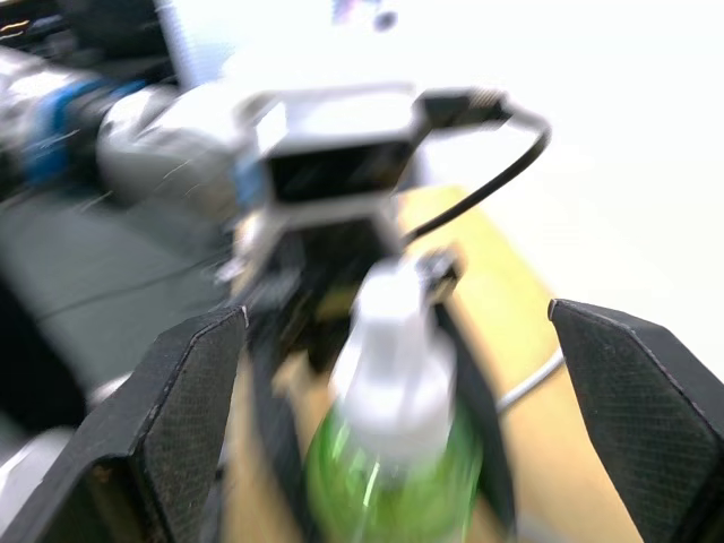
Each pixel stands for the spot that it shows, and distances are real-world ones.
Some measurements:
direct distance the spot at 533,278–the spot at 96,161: 36.8 cm
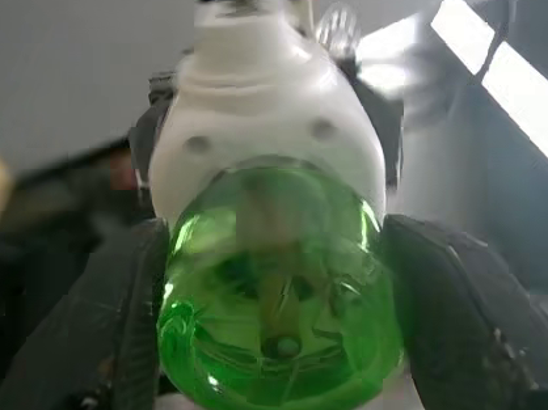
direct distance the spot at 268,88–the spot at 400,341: 5.3 cm
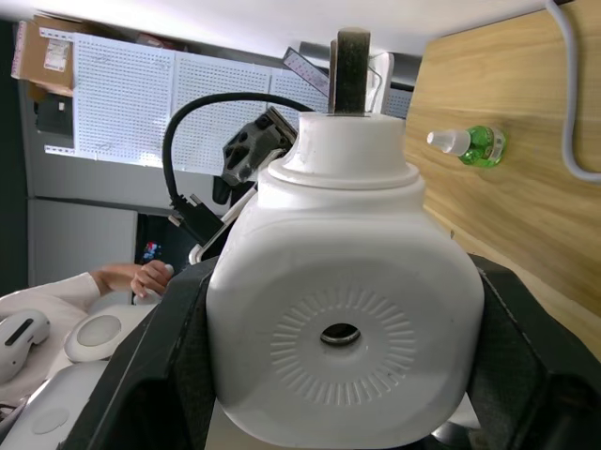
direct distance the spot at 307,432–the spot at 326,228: 4.6 cm
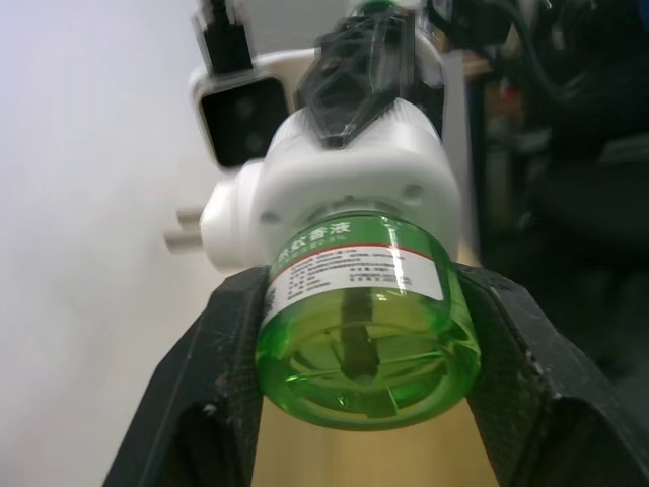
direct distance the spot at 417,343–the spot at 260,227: 4.9 cm
